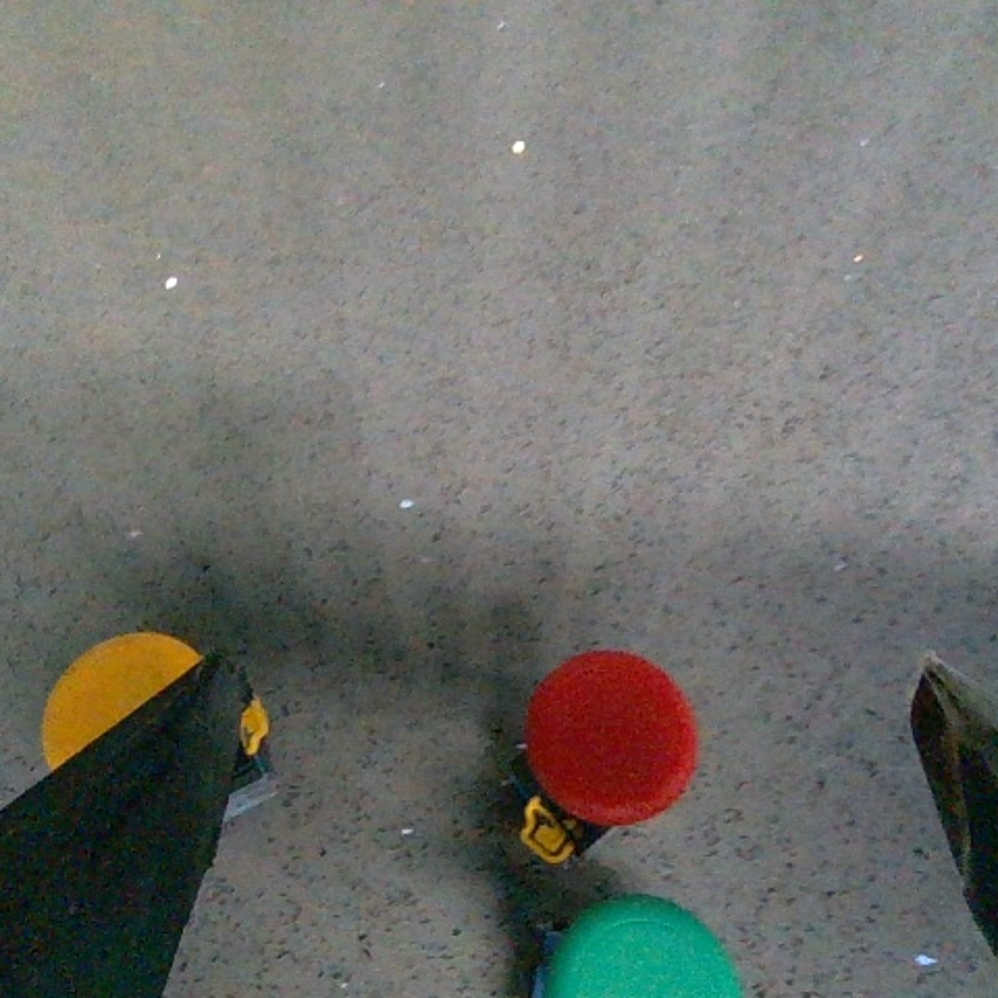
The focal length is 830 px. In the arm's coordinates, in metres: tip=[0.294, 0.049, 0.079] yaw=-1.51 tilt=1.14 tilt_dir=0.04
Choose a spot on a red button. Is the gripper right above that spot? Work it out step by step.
Red button: at (610, 737)
Spot straight below the gripper: (494, 906)
Offset right in the image ≈ 0.019 m
Offset up in the image ≈ 0.020 m
Image right, in the arm's axes = (cos(yaw), sin(yaw)) = (cos(-1.51), sin(-1.51)) = (0.061, -0.998)
Image up, in the arm's axes = (-sin(yaw), cos(yaw)) = (0.998, 0.061)
Move = offset right · image right + offset up · image up = 0.019 · (0.061, -0.998) + 0.020 · (0.998, 0.061) = (0.021, -0.018) m
New position = tip + move = (0.294, 0.049) + (0.021, -0.018) = (0.315, 0.031) m
Distance to move = √(0.021² + (-0.018)²) = 0.028 m
Lined up (within 0.02 m)? 0.028 ≥ 0.02, so no
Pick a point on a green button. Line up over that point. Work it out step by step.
Green button: at (641, 955)
Spot straight below the gripper: (494, 906)
Offset right in the image ≈ 0.023 m
Offset up in the image ≈ -0.020 m
Image right, in the arm's axes = (cos(yaw), sin(yaw)) = (cos(-1.51), sin(-1.51)) = (0.061, -0.998)
Image up, in the arm's axes = (-sin(yaw), cos(yaw)) = (0.998, 0.061)
Move = offset right · image right + offset up · image up = 0.023 · (0.061, -0.998) + (-0.020) · (0.998, 0.061) = (-0.019, -0.024) m
New position = tip + move = (0.294, 0.049) + (-0.019, -0.024) = (0.275, 0.025) m
Distance to move = √((-0.019)² + (-0.024)²) = 0.031 m
Already lined up (within 0.02 m)? 0.031 ≥ 0.02, so no
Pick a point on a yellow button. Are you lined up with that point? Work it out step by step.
Yellow button: at (111, 693)
Spot straight below the gripper: (494, 906)
Offset right in the image ≈ -0.088 m
Offset up in the image ≈ 0.030 m
Image right, in the arm's axes = (cos(yaw), sin(yaw)) = (cos(-1.51), sin(-1.51)) = (0.061, -0.998)
Image up, in the arm's axes = (-sin(yaw), cos(yaw)) = (0.998, 0.061)
Move = offset right · image right + offset up · image up = -0.088 · (0.061, -0.998) + 0.030 · (0.998, 0.061) = (0.025, 0.090) m
New position = tip + move = (0.294, 0.049) + (0.025, 0.090) = (0.319, 0.139) m
Distance to move = √(0.025² + 0.090²) = 0.093 m
Lined up (within 0.02 m)? 0.093 ≥ 0.02, so no
